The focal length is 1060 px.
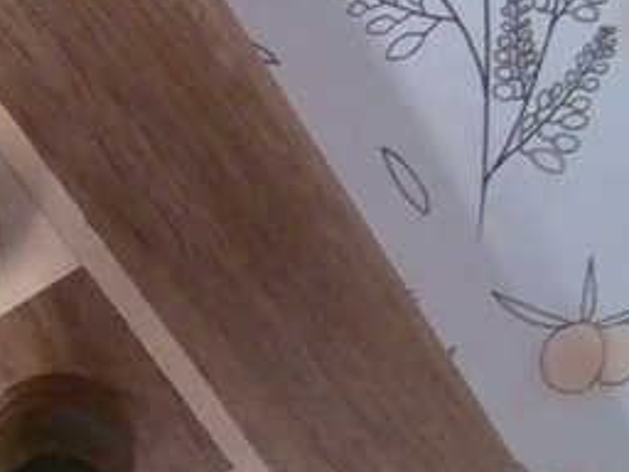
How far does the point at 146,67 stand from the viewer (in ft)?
0.329

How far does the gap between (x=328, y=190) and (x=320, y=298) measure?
12mm

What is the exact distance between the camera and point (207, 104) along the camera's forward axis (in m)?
0.103

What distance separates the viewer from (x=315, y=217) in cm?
11.1

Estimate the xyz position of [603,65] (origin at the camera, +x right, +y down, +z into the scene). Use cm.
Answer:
(3.4, -2.1, 13.9)

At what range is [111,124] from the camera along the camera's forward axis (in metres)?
0.102

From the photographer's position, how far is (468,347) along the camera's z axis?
0.495 ft

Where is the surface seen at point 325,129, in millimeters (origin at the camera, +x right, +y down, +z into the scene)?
(1, -13, 134)

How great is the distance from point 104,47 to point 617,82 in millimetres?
70

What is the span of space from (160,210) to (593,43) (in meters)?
0.061

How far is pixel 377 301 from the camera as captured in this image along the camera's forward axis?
11.6 cm

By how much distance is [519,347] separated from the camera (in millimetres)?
153

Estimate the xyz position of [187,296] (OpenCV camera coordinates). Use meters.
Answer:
(-0.014, 0.006, 0.111)

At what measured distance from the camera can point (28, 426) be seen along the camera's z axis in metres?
0.106

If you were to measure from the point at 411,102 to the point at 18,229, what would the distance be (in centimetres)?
5.4

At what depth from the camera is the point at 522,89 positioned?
138 mm
